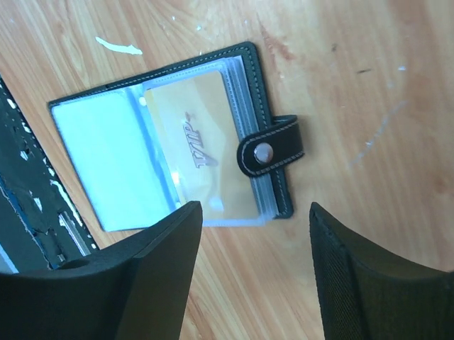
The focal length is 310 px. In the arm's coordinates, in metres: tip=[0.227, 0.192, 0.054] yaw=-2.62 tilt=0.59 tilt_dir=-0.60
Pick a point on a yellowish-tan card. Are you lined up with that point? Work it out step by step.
Yellowish-tan card: at (189, 104)
Where the gripper would land: (268, 186)
Offset right in the picture ≈ -0.045 m
Offset up in the picture ≈ 0.046 m
Picture right, in the arm's axes = (cos(yaw), sin(yaw)) = (cos(-2.62), sin(-2.62)) = (-0.867, -0.498)
Picture up, in the arm's axes = (-sin(yaw), cos(yaw)) = (0.498, -0.867)
Move = offset right × picture right + offset up × picture up = -0.045 × (-0.867, -0.498) + 0.046 × (0.498, -0.867) = (0.062, -0.017) m
Goal = tip + move = (0.227, 0.192) + (0.062, -0.017) = (0.289, 0.175) m
Length of the move = √(0.062² + (-0.017)²) = 0.064 m
Lined up (within 0.02 m)? 0.064 ≥ 0.02, so no
